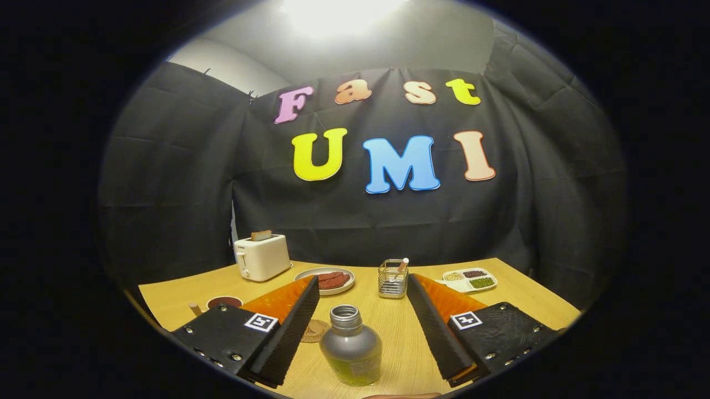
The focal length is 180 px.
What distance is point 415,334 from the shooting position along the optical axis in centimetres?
23.9

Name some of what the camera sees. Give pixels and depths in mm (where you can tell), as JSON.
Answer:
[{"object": "white toaster", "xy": [262, 256], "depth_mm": 521}, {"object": "plate", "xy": [331, 292], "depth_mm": 408}, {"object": "round brown coaster", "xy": [315, 331], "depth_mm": 251}, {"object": "wooden table", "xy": [516, 293]}, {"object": "cup", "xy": [224, 300]}, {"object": "small clear bottle", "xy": [350, 349]}]

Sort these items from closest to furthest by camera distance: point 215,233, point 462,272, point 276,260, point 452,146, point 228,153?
point 462,272
point 276,260
point 452,146
point 215,233
point 228,153

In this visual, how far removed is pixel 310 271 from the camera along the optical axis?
55.4cm

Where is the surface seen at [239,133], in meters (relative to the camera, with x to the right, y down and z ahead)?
(-0.875, -0.613, 1.003)

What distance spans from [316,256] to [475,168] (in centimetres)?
89.1

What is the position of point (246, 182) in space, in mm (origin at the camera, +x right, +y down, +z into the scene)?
(-701, -171, 957)

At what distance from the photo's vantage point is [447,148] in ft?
2.413

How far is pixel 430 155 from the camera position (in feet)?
2.458

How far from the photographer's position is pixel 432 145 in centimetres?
75.2

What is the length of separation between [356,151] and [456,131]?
1.687ft

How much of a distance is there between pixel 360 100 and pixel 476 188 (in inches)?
31.28

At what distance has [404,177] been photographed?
767 millimetres

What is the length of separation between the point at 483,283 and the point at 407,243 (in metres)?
0.401

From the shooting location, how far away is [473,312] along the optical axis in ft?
0.221

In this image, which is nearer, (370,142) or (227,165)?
(370,142)

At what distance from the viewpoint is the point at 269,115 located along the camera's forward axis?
0.971 metres
